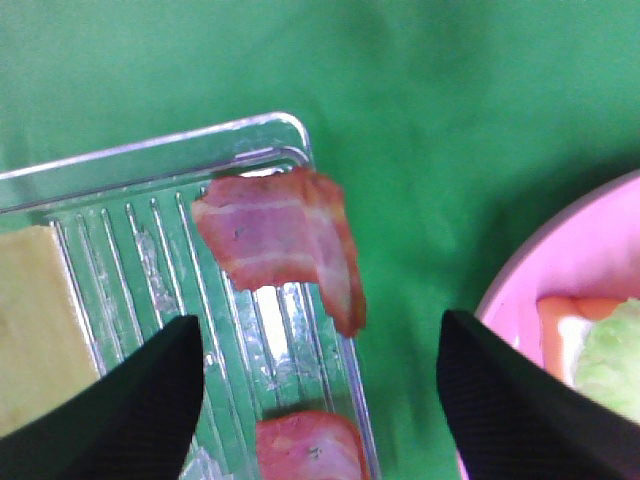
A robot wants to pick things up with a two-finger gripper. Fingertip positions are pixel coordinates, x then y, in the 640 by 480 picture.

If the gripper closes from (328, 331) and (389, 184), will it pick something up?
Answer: Yes

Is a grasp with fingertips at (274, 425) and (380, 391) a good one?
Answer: No

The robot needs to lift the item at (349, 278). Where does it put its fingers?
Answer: [[275, 249], [390, 223]]

